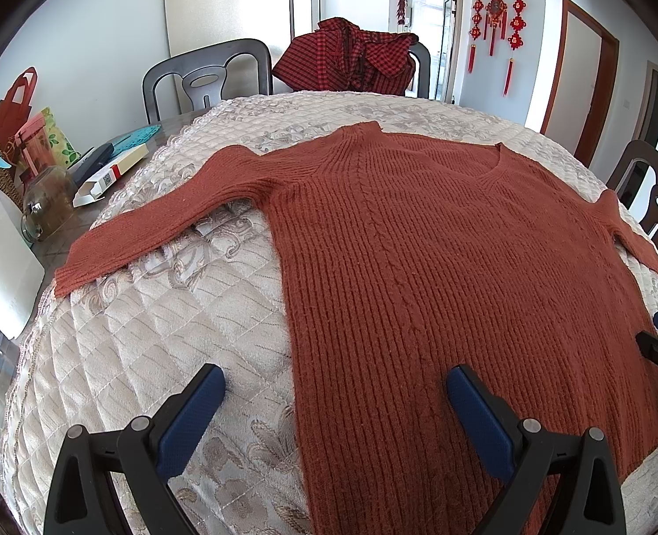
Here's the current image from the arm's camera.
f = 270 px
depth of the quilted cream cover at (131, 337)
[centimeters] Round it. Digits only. 12
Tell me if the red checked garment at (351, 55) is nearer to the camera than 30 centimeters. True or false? false
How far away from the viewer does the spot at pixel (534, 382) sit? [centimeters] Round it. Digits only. 9
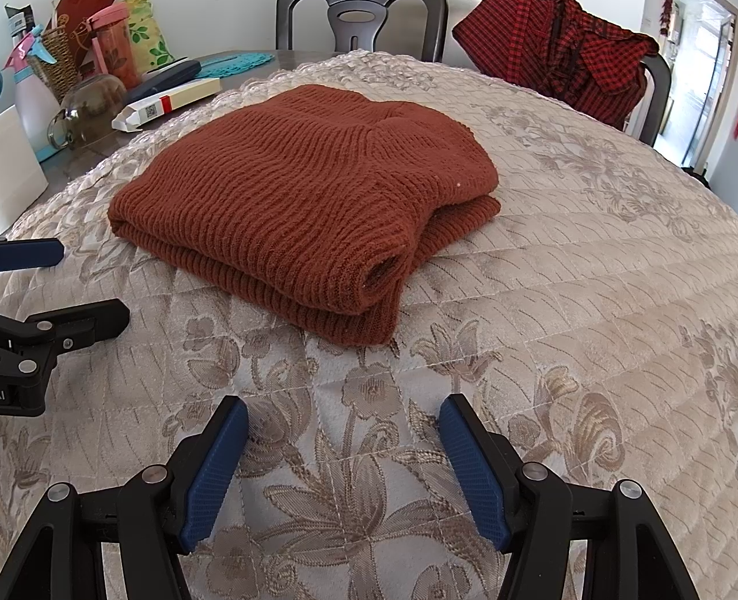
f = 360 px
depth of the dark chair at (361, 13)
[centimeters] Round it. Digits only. 58
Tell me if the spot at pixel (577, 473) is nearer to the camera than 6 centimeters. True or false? false
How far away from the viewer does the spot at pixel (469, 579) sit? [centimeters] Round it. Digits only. 8
